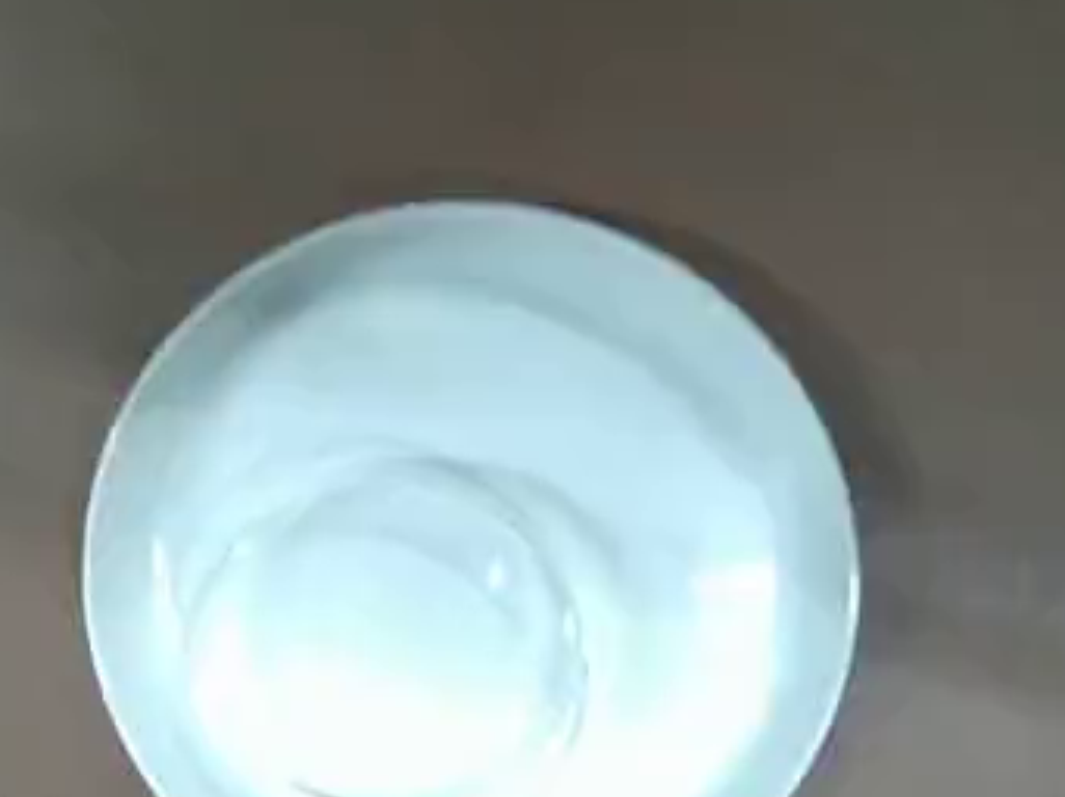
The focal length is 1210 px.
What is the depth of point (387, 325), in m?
0.299
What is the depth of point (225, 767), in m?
0.318
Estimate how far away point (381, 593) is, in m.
0.312
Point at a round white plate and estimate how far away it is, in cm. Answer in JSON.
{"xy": [471, 568], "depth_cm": 31.0}
